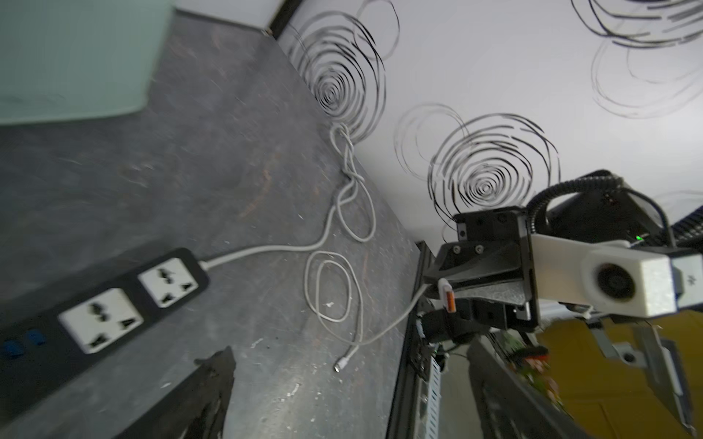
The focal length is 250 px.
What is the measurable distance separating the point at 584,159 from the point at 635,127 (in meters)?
0.095

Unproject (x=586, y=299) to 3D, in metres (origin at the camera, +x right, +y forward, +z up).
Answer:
(0.157, 0.162, -0.048)

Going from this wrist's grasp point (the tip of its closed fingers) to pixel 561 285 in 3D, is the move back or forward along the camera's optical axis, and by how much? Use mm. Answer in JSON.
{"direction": "forward", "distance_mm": 93}

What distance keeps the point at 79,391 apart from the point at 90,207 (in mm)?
148

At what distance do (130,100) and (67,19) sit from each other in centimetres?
10.5

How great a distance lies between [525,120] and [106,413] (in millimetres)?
820

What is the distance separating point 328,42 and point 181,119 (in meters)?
0.490

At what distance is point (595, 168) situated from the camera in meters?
0.582

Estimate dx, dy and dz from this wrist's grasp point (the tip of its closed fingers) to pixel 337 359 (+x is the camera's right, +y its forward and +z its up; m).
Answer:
(-0.019, 0.273, -0.143)

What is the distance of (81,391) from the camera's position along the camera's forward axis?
0.606 feet

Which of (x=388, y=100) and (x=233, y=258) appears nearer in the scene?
(x=233, y=258)

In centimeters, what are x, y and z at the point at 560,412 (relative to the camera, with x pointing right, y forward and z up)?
(5.5, 6.4, -4.7)

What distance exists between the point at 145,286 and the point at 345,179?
0.455 metres

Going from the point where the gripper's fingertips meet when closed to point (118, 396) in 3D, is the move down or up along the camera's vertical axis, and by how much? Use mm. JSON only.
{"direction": "down", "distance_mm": 81}

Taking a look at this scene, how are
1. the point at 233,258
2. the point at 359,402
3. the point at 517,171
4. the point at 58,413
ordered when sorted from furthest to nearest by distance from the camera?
1. the point at 517,171
2. the point at 359,402
3. the point at 233,258
4. the point at 58,413

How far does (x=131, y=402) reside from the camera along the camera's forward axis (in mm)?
201

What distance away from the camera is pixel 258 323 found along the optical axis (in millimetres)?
305

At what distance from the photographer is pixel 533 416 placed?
62mm

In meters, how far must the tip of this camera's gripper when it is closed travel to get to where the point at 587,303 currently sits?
0.181

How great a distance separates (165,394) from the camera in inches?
8.57

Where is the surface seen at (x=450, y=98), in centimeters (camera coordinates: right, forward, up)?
(25.8, 62.5, 29.4)

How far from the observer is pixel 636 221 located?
0.653ft

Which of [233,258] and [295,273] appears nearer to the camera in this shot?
[233,258]

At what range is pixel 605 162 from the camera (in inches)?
22.45

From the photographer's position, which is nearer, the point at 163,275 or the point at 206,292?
the point at 163,275

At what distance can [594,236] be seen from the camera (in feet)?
0.719

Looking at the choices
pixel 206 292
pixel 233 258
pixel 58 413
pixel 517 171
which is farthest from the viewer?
pixel 517 171
